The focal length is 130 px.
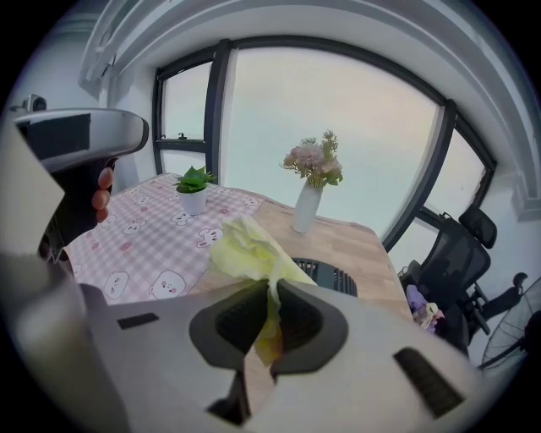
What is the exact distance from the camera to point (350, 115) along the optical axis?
62.0 cm

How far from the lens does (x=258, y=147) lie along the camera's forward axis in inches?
35.62

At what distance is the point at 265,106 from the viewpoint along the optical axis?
73.7 cm

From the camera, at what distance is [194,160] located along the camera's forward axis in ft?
3.494

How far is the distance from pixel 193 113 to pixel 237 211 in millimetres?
1147

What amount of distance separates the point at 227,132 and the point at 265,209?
2.694 ft

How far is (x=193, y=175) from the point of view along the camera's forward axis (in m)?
0.406

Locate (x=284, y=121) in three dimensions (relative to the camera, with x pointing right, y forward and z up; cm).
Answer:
(7.8, 76.2, 66.0)

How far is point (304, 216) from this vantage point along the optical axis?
41.6 cm

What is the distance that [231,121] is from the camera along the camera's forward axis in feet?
2.788

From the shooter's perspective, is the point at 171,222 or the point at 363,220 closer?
the point at 171,222

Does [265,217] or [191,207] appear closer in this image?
[191,207]

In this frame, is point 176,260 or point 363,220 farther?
point 363,220

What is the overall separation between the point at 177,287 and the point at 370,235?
0.756 metres

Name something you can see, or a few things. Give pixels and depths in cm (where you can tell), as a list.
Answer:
- wooden worktop (356, 240): 47.6 cm
- yellow cloth (246, 249)

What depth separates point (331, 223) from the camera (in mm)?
553

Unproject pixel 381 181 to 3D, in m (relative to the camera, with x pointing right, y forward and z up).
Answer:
(0.793, 0.747, 0.255)

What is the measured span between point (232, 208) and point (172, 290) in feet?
1.201
